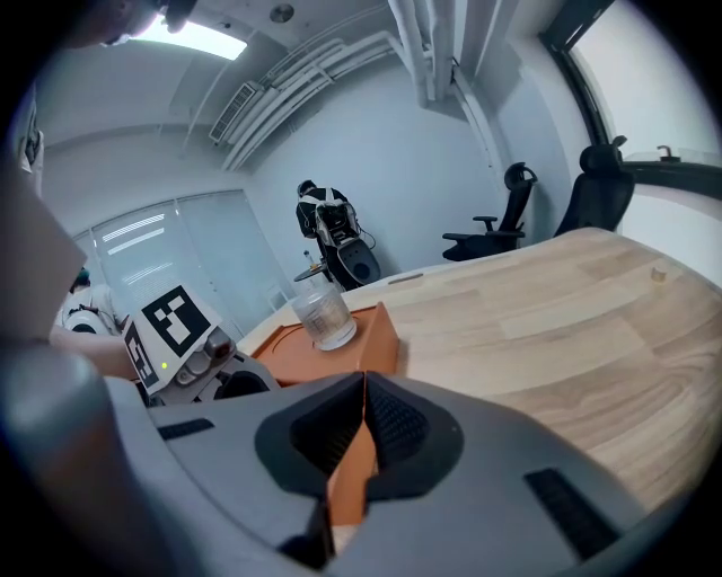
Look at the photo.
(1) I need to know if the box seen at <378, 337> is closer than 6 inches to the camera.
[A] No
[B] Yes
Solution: A
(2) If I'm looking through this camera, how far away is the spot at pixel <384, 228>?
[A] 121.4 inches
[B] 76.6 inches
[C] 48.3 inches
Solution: B
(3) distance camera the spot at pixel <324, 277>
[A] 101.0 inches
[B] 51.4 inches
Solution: A
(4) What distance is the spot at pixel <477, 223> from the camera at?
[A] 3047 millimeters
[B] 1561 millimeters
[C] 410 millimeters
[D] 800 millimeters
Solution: B
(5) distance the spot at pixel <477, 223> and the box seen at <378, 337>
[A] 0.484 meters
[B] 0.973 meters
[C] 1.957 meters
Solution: C
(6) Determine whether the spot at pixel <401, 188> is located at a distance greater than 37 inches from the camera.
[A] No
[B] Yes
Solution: B
